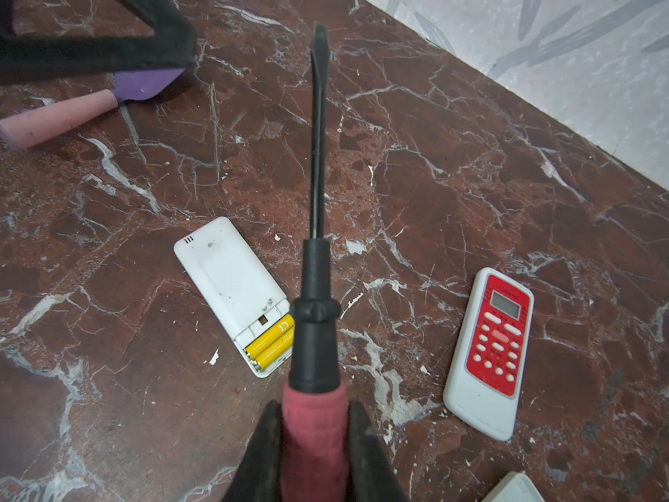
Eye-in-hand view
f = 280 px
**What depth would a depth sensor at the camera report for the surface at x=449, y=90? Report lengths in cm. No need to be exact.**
Looks like 42 cm.

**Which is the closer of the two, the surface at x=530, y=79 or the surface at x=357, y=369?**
The surface at x=357, y=369 is closer.

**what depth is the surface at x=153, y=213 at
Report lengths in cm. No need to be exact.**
Estimated at 25 cm.

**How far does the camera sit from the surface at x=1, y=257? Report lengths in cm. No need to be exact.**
21 cm, roughly.

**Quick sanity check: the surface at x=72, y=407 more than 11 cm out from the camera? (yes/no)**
Yes.

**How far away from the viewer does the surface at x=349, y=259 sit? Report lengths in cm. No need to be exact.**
28 cm, roughly.

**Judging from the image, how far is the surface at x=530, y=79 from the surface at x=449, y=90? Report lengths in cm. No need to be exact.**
About 14 cm.

